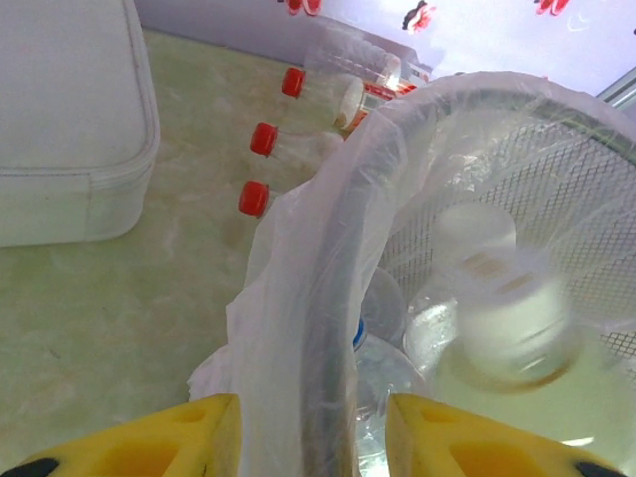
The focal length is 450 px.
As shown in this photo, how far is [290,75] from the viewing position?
1.660 ft

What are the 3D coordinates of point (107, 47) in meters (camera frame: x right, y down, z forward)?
(-0.157, -0.142, 0.332)

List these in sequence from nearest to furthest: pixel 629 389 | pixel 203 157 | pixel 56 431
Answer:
1. pixel 629 389
2. pixel 56 431
3. pixel 203 157

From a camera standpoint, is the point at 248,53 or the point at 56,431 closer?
the point at 56,431

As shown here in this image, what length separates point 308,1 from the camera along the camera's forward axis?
0.52m

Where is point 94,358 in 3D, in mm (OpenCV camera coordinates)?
(-161, 86, 317)

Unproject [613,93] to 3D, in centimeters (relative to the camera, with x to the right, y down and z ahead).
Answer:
(51.0, -25.0, 78.7)

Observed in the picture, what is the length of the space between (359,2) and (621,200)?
1.399 feet

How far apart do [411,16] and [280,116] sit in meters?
0.22

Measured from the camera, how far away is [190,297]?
371 millimetres

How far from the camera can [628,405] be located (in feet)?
0.76

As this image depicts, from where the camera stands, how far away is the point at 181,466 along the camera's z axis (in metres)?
0.06

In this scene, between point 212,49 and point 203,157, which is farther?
point 212,49

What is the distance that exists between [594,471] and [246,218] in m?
0.39

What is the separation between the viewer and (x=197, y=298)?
37.3cm

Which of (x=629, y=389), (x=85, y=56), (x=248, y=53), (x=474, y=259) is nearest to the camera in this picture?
(x=474, y=259)

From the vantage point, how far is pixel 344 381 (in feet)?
0.31

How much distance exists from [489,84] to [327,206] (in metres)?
0.09

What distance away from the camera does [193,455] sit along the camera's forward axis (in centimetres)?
6.4

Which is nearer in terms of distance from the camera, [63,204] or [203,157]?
[63,204]

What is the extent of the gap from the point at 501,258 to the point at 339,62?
0.43 meters

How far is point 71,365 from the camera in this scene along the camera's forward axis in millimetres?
308

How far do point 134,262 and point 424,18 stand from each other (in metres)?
0.47
